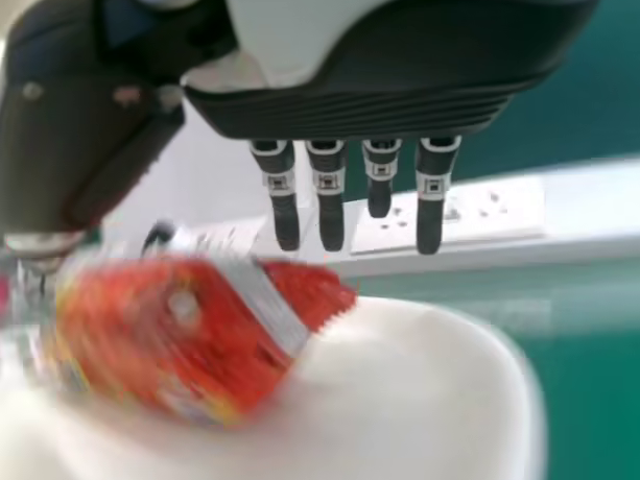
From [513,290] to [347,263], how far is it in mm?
180

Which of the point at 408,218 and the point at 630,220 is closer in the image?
the point at 630,220

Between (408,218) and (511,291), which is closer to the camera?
(511,291)

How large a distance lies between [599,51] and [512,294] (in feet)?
1.010

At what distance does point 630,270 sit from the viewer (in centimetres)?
26.0

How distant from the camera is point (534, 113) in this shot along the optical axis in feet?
1.314

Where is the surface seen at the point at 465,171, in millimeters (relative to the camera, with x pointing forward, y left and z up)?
(452, -175, 84)

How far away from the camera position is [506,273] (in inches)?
13.04

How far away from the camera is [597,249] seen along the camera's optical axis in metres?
0.295

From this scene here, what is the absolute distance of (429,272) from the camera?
385 mm

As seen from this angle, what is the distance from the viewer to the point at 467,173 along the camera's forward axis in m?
0.451

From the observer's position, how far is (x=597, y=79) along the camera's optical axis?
354 millimetres

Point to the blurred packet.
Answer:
(189, 329)

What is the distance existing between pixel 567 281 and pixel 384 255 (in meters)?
0.182

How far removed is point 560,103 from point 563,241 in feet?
0.589

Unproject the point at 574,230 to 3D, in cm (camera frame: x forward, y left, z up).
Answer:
(31.3, -23.1, 0.9)

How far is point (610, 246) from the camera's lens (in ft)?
0.947

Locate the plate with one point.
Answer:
(449, 391)
